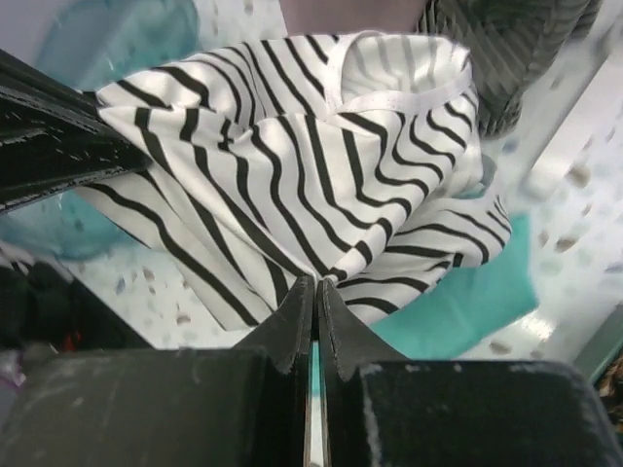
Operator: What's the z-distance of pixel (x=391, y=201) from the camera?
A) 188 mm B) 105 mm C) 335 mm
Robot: A
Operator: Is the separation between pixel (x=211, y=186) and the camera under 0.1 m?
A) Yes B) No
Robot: B
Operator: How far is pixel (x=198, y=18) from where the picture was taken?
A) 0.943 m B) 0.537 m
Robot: B
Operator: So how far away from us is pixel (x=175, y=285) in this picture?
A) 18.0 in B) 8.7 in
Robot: A
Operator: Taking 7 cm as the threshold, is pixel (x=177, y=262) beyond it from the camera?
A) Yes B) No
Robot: A
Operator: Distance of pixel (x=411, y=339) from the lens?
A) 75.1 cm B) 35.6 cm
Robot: B
